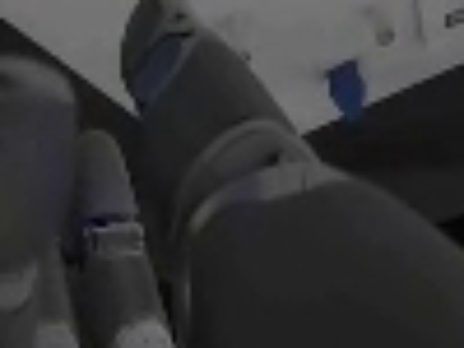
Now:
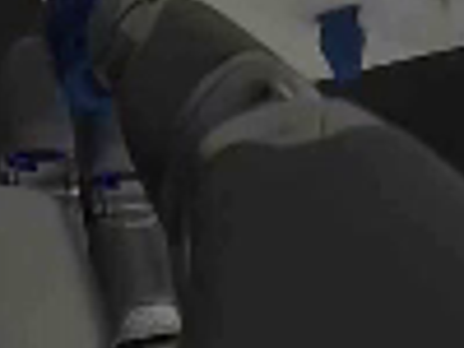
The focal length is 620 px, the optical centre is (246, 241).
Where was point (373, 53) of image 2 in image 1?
[372, 93]
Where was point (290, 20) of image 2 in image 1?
[304, 81]
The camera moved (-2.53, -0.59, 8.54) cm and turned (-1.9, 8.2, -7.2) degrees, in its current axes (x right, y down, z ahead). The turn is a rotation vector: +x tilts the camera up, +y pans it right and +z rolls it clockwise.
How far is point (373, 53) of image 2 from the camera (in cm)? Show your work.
In image 1: (372, 93)
Lens distortion: too large to triangulate
Estimated depth ≈ 31.1 cm
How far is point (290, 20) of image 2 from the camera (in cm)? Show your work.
In image 1: (304, 81)
Lens distortion: too large to triangulate
Estimated depth ≈ 27.1 cm
